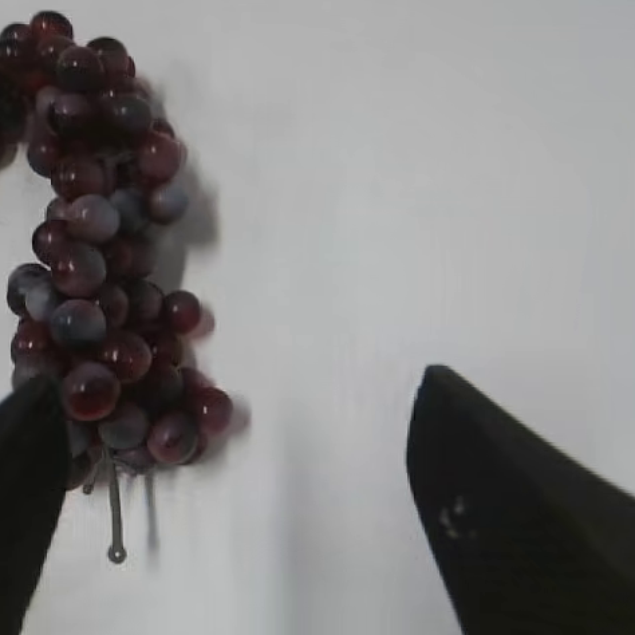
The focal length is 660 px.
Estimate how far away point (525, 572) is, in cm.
7.9
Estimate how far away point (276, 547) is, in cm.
26.6
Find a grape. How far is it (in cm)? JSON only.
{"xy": [90, 386], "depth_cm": 21.8}
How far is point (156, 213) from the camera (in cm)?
28.0
